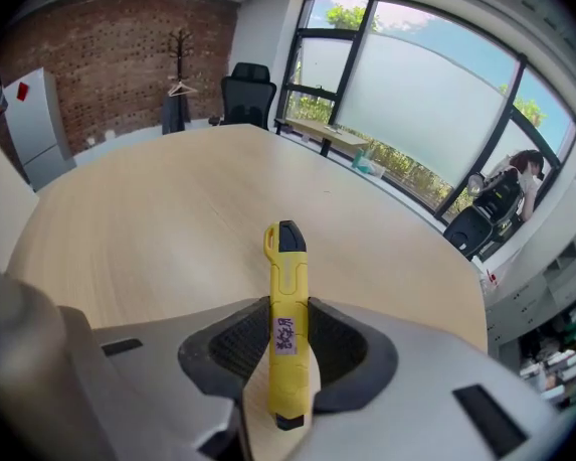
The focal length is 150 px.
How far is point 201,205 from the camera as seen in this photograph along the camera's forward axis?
22.0cm

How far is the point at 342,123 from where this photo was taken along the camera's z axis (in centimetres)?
166.2

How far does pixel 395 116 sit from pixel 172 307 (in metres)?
2.21

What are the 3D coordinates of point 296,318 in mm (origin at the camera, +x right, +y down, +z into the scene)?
(6, 63, 101)

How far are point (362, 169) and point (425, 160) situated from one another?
775 millimetres

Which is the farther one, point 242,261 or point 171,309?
point 242,261

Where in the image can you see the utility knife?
(285, 287)

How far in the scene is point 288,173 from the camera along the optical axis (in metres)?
0.33

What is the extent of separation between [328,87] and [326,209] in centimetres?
225.8

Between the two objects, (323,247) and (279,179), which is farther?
(279,179)

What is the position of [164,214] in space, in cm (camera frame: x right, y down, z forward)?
(-18.8, -2.2, 19.3)

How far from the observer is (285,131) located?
217.5 cm

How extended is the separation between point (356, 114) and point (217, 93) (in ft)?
7.79

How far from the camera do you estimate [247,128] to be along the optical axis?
0.49 meters

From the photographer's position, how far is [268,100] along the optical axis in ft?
3.83

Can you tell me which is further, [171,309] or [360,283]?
[360,283]

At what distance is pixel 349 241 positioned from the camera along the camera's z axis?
0.786ft

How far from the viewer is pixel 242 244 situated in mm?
196
